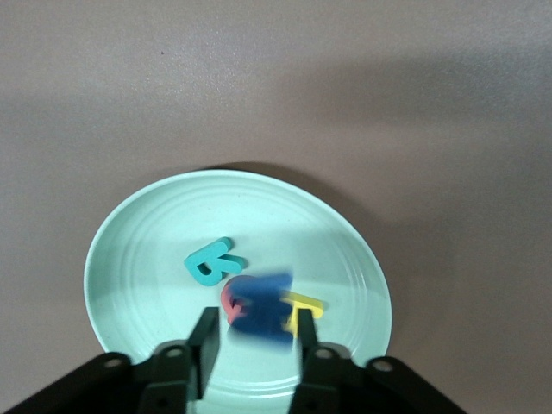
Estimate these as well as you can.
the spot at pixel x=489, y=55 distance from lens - 17.2 centimeters
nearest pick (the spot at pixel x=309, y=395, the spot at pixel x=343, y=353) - the spot at pixel x=309, y=395
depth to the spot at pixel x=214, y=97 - 19.3 centimeters
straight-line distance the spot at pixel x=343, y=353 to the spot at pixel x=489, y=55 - 16.6 centimeters
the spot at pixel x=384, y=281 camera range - 19.2 centimeters
